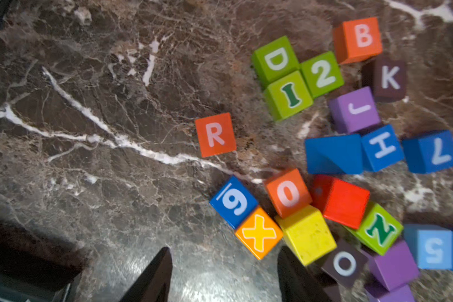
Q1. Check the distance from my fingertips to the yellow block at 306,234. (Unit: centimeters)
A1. 8 centimeters

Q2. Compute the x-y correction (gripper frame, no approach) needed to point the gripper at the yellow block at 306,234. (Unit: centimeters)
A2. right: 6 centimeters; down: 3 centimeters

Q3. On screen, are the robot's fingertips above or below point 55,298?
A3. above

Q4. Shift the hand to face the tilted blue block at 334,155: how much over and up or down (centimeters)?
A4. right: 9 centimeters; up: 1 centimeter

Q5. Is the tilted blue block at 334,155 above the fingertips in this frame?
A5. yes

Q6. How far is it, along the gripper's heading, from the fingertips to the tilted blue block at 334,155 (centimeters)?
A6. 7 centimeters

